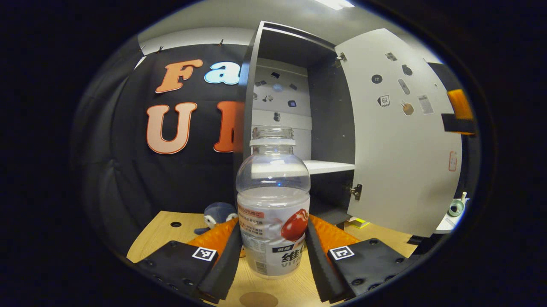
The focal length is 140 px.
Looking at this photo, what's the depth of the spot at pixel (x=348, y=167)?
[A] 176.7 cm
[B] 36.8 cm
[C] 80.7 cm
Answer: [B]
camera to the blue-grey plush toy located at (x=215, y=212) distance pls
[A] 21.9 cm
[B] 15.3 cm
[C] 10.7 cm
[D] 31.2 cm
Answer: [D]
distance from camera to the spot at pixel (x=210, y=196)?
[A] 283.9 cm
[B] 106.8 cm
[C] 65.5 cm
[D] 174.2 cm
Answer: [C]
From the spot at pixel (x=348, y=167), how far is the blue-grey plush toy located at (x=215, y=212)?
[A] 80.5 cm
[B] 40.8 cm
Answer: [B]
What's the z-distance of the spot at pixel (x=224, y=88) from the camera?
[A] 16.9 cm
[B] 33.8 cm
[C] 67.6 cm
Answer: [C]
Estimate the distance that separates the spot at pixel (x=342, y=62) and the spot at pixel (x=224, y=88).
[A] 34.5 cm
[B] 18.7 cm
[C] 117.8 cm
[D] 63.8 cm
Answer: [D]
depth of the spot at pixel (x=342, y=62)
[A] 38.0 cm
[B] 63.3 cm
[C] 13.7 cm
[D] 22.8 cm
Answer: [A]
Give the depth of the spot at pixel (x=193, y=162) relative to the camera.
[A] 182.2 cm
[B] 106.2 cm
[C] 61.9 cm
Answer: [C]
